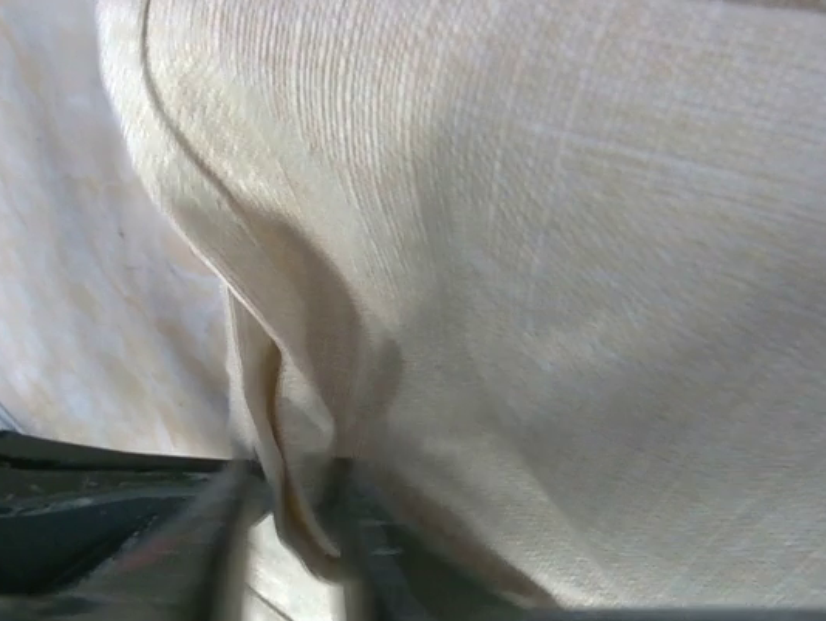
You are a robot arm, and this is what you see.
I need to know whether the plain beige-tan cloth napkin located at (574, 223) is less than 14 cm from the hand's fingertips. yes
